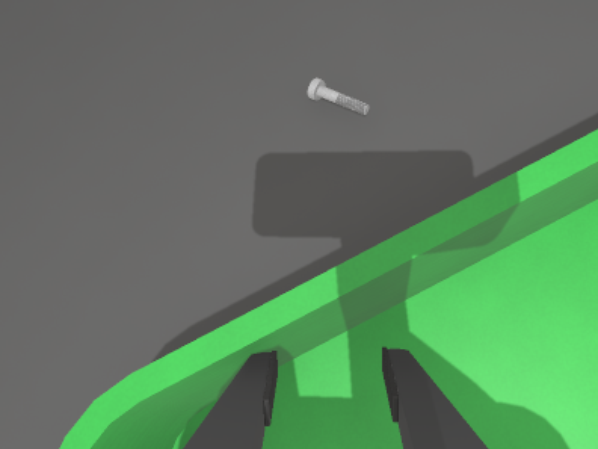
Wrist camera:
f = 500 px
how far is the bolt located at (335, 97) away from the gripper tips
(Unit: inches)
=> 3.6in.
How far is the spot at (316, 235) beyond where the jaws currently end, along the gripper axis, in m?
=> 0.049m.
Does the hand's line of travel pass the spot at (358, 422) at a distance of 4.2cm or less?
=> Yes.
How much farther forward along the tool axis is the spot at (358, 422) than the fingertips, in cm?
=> 1.3cm.
